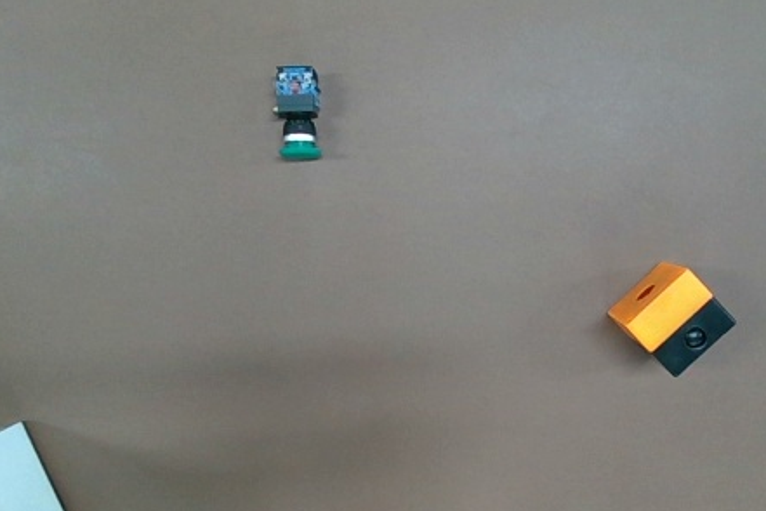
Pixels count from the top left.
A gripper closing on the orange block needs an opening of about 7.3 cm.
